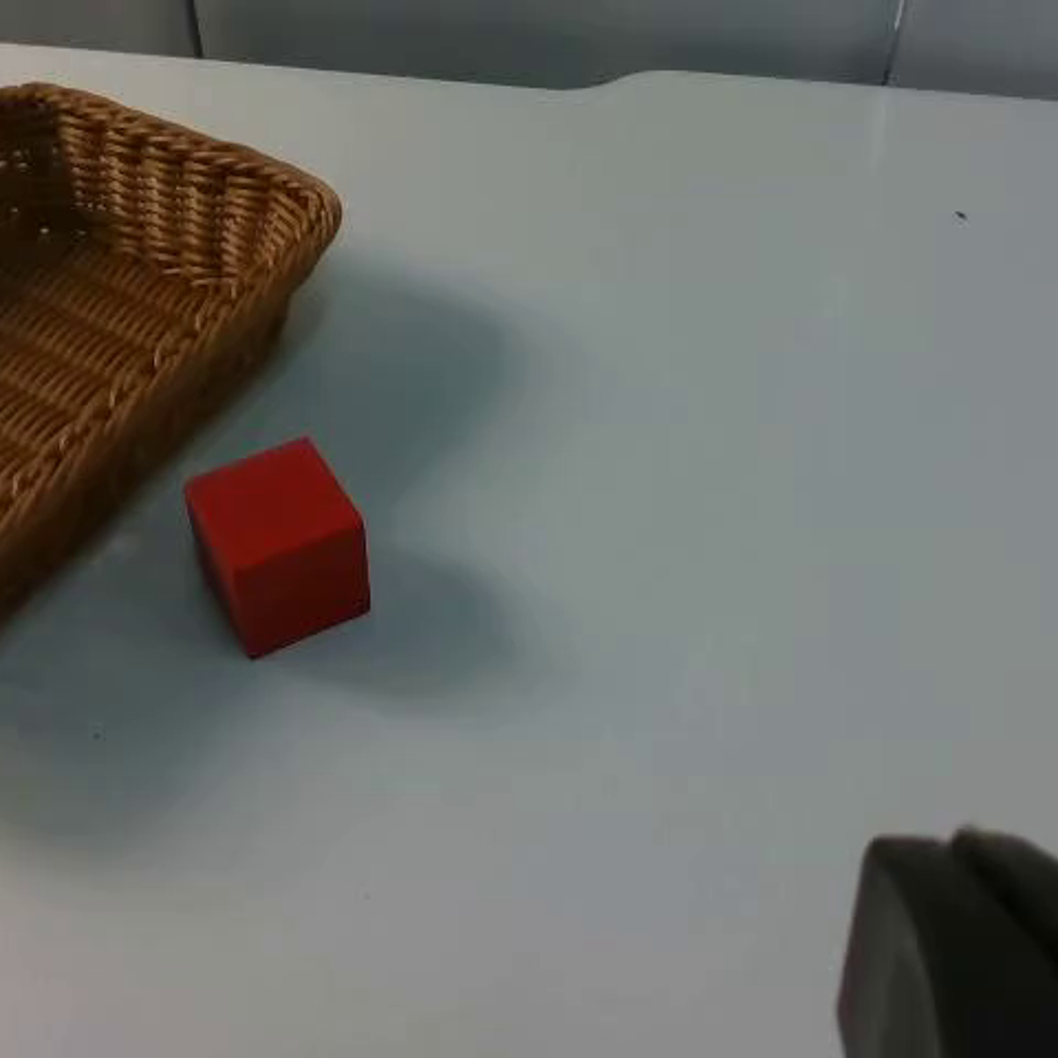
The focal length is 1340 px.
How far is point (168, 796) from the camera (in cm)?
45.2
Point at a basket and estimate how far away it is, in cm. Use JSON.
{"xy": [179, 168], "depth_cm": 59.9}
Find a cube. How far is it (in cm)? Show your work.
Location: (278, 543)
Endpoints: (248, 458), (318, 634)
Size in the image = √((318 − 248)² + (634 − 458)²) = 189 px
Actual size ≈ 6.9 cm
Depth = focal length × actual size ÷ size in the image = 1340 × 6.9 ÷ 189 = 48.9 cm
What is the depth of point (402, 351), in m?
0.606
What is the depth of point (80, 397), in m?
0.577
